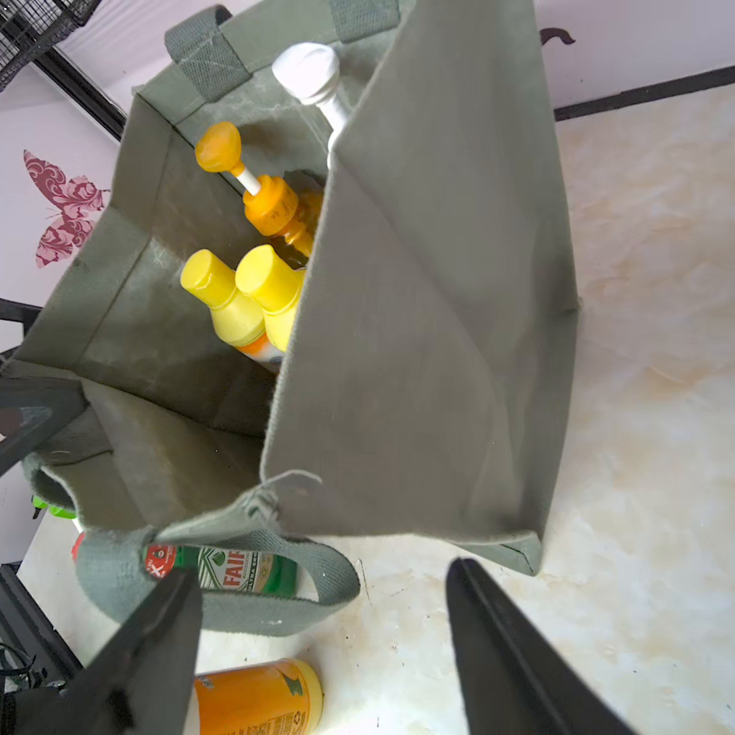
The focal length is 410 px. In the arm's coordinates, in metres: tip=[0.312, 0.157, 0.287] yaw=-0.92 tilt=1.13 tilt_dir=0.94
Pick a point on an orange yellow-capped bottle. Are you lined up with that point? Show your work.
Orange yellow-capped bottle: at (253, 697)
Going straight down, the gripper lands at: (528, 629)
Error right in the picture ~ -0.174 m
Error up in the picture ~ -0.039 m
Picture right, in the arm's axes = (cos(yaw), sin(yaw)) = (cos(-0.92), sin(-0.92)) = (0.606, -0.796)
Picture up, in the arm's axes = (-sin(yaw), cos(yaw)) = (0.796, 0.606)
Move = error right * picture right + error up * picture up = -0.174 * (0.606, -0.796) + (-0.039) * (0.796, 0.606) = (-0.136, 0.115) m
Goal = tip + move = (0.312, 0.157) + (-0.136, 0.115) = (0.176, 0.272) m
Distance to move = sqrt((-0.136)**2 + 0.115**2) = 0.178 m
Lined up (within 0.02 m)? 0.178 >= 0.02, so no
